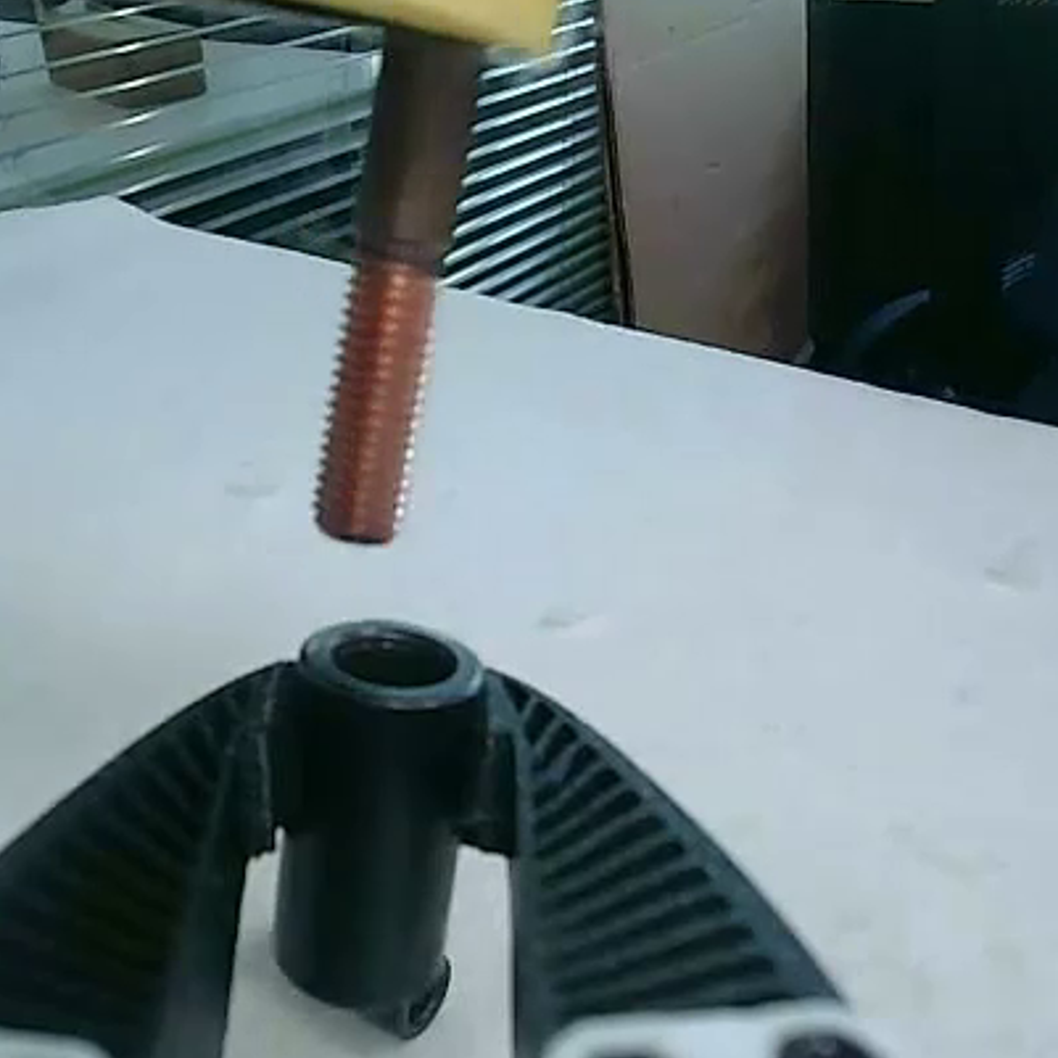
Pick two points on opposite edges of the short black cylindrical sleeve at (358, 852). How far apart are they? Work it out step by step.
Physical size ≈ 4.5 cm
Edges: (331, 1005), (400, 623)
Size in pixels = sqrt((400 - 331)^2 + (1005 - 623)^2) = 388 px
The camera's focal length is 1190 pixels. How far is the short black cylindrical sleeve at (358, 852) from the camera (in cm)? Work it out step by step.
Distance = focal length * physical size / size in pixels = 1190 * 4.5 / 388 = 13.8 cm
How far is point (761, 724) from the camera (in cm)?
30.4
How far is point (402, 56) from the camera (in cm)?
10.9
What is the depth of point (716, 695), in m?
0.32
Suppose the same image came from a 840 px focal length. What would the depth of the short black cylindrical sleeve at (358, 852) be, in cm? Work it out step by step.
Distance = focal length * physical size / size in pixels = 840 * 4.5 / 388 = 9.7 cm
